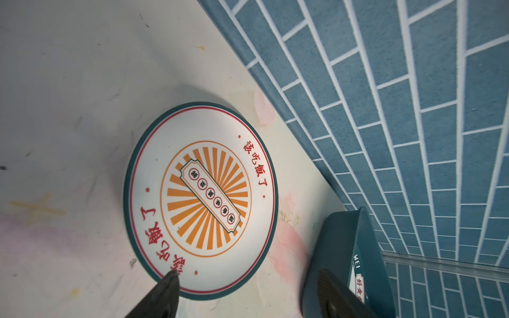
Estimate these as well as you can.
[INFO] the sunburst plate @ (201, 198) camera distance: 0.18 m.
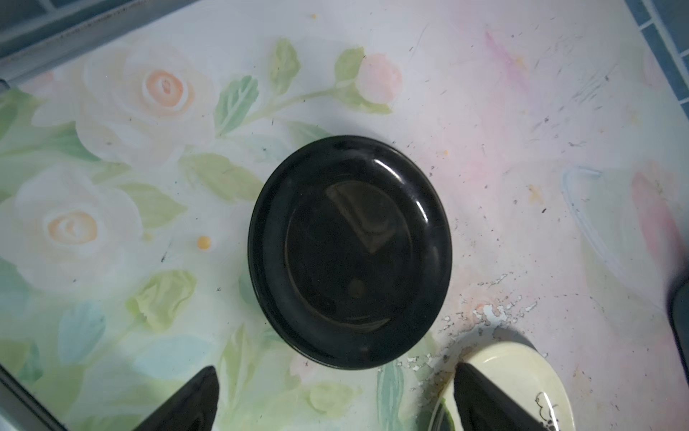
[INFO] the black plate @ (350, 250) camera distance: 0.18 m.
